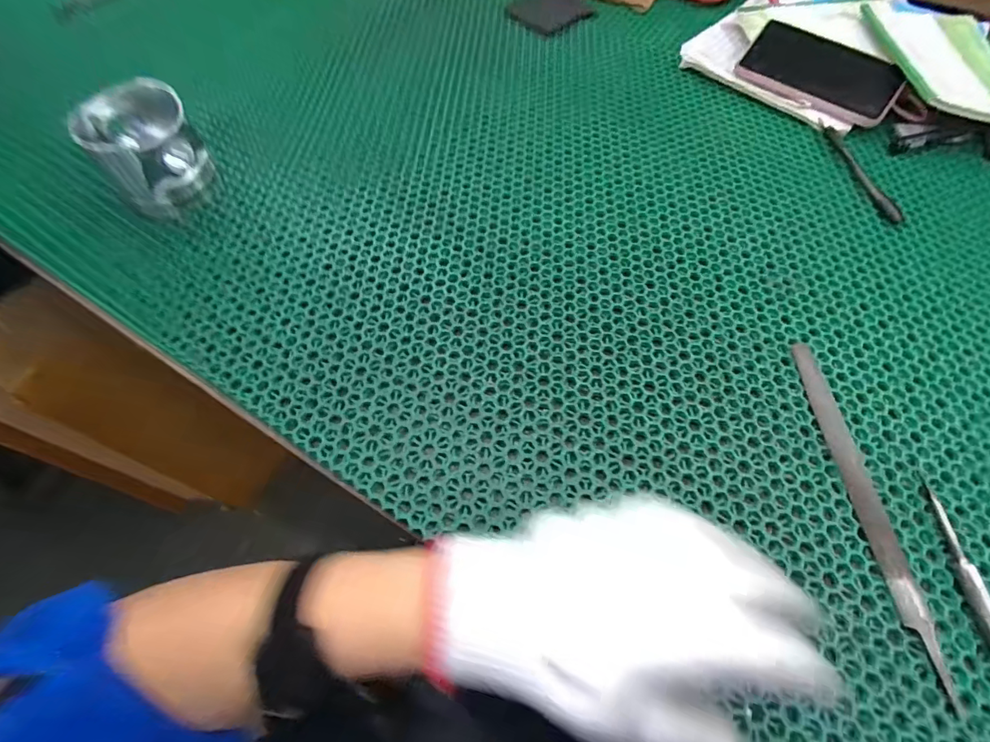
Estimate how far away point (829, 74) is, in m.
0.504
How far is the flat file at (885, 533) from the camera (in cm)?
31.5
